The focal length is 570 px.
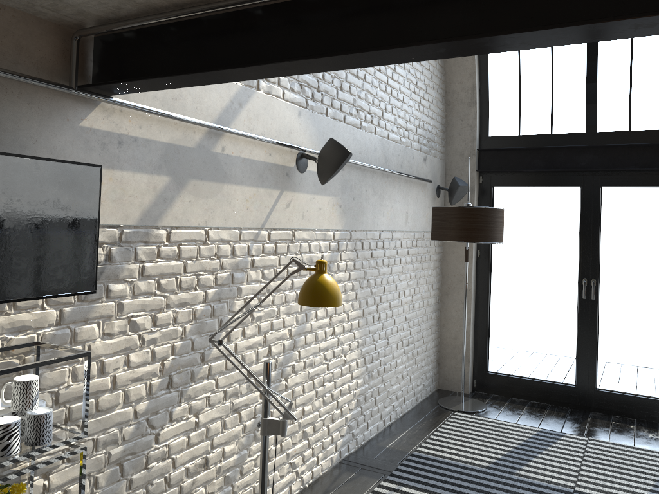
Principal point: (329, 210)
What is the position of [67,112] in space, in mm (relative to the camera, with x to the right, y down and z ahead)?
(-1000, -374, 2176)

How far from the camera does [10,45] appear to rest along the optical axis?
198 centimetres

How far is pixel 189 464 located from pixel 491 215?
8.76 feet

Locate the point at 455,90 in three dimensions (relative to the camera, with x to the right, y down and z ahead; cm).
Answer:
(138, -131, 623)

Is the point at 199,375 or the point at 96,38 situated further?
the point at 199,375

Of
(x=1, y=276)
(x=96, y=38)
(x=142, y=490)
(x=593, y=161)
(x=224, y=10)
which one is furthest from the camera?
(x=593, y=161)

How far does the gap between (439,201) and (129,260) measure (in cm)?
424

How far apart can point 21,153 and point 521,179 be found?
5101 mm

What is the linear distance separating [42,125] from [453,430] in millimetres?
4205

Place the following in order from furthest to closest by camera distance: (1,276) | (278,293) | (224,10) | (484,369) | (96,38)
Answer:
(484,369) > (278,293) > (96,38) > (224,10) > (1,276)

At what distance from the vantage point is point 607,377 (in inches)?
277

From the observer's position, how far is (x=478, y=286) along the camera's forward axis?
623 cm

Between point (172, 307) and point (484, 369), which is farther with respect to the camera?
point (484, 369)

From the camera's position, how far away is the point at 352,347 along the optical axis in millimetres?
4368

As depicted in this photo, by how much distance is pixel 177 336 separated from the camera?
2720 millimetres

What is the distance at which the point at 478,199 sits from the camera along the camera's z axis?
6.27 meters

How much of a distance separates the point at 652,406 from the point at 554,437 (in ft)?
4.11

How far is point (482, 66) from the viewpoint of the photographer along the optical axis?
20.2 feet

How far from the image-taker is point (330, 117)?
4.01m

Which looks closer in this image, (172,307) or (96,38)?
(96,38)

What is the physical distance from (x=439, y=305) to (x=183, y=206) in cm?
413

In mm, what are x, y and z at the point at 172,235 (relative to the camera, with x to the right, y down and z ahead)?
(-738, 121, 2672)

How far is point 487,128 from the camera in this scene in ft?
20.4
